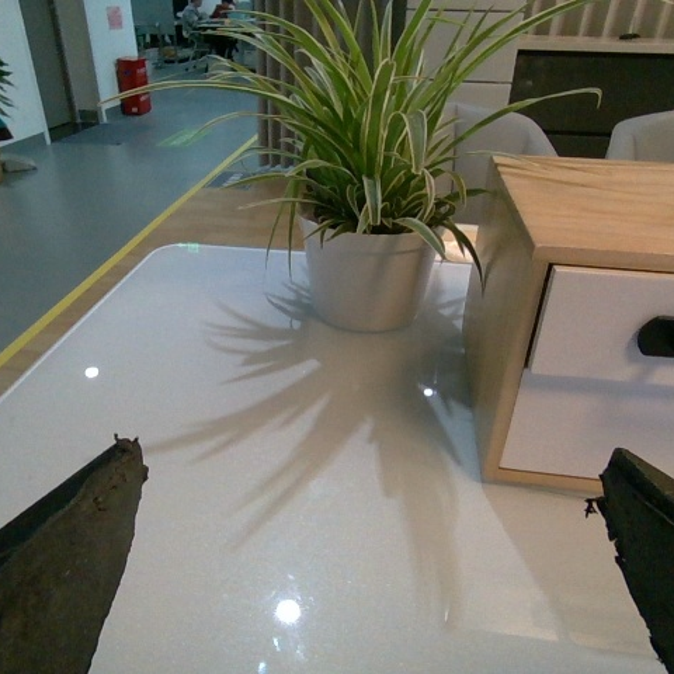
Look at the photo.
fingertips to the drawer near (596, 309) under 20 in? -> yes
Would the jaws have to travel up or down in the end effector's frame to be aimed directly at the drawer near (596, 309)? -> down
